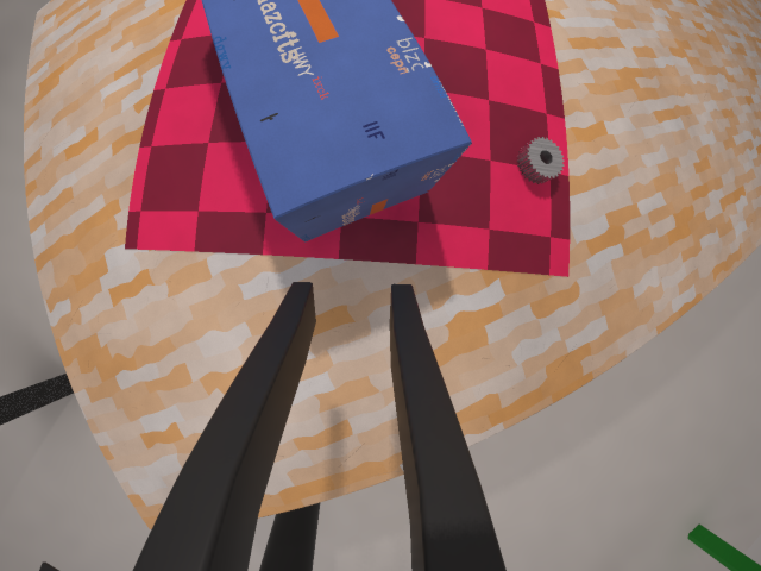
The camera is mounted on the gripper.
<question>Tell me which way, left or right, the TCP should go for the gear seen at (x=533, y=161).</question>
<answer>Right, no doubt.</answer>
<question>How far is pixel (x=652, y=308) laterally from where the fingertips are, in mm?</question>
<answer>Around 264 mm right.</answer>
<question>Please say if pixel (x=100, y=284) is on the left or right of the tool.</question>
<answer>left</answer>
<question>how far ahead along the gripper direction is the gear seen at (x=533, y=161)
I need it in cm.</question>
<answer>12.6 cm from the fingertips.</answer>
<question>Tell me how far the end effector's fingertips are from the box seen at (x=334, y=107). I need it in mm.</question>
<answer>Something like 85 mm.</answer>
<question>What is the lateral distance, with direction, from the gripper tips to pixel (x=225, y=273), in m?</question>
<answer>0.098 m left or so.</answer>
